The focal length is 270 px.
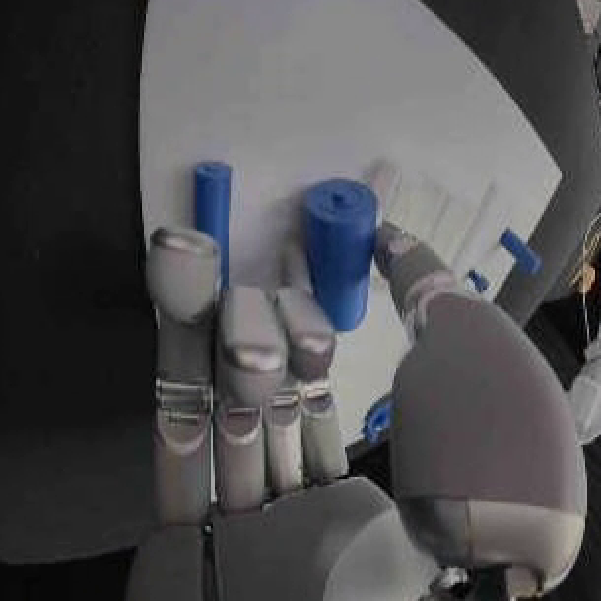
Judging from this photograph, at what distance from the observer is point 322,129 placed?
11.0cm

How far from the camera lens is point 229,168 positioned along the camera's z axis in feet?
0.325

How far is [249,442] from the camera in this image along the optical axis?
0.083 metres

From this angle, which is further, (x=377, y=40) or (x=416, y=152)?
(x=416, y=152)

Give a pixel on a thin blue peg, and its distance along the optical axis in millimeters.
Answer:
[211,209], 99 millimeters

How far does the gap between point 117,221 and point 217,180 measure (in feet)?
0.168

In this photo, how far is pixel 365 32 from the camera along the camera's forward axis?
90mm

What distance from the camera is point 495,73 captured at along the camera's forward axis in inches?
4.47

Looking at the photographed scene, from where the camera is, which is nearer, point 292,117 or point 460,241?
point 292,117

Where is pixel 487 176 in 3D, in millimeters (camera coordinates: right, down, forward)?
(139, -80, 161)

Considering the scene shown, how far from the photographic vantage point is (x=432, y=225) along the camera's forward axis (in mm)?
168

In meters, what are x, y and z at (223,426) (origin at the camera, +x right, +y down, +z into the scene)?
(-0.026, 0.033, 0.082)

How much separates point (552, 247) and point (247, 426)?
52.5cm

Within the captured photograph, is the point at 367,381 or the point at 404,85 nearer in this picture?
the point at 404,85

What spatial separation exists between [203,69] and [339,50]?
0.054 m

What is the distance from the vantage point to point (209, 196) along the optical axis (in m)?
0.096

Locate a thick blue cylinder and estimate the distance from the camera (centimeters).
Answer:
(339,247), 11.3 centimeters

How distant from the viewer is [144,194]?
0.097m

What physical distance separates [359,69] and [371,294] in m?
0.120
